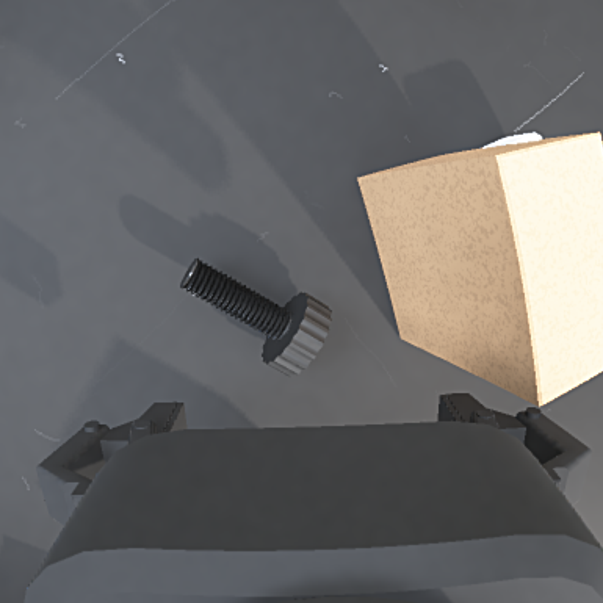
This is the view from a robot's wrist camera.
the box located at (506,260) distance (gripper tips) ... 3 inches.
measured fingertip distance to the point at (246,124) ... 4 inches.
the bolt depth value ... 7 inches.
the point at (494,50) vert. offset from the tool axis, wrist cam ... Up 5 inches.
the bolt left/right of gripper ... Left.
